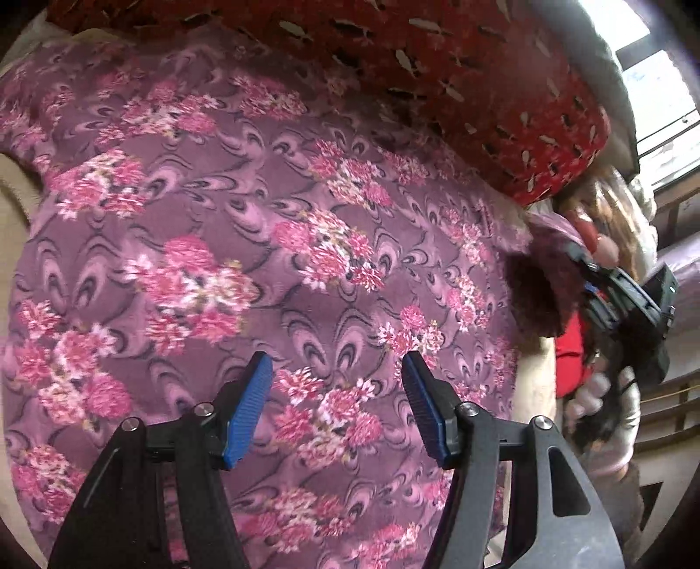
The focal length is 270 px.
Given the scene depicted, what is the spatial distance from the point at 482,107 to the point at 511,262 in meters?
0.236

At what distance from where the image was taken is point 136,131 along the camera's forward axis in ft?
0.365

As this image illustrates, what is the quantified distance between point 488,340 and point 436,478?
5.84 inches

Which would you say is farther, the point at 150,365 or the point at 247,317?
the point at 247,317

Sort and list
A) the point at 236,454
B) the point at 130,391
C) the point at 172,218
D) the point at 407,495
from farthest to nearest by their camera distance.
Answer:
1. the point at 407,495
2. the point at 172,218
3. the point at 130,391
4. the point at 236,454

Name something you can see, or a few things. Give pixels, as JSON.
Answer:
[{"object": "long red patterned bolster", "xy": [460, 65]}, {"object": "bright window", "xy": [665, 88]}]

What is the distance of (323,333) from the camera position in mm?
155

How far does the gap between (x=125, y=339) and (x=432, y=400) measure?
0.452 ft

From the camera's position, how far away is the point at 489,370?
23.9 centimetres

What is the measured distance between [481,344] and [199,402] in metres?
0.247

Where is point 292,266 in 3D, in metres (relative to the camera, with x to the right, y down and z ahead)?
(-0.029, -0.012, 0.153)

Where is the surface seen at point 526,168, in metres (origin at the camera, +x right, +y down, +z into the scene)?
(0.342, -0.220, 0.375)

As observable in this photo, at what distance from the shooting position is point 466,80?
258 mm

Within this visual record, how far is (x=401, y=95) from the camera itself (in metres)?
0.307

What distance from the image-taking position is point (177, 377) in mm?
108

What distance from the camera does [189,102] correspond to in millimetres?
138

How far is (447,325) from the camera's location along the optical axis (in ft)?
0.710

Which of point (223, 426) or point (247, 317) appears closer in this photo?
point (223, 426)
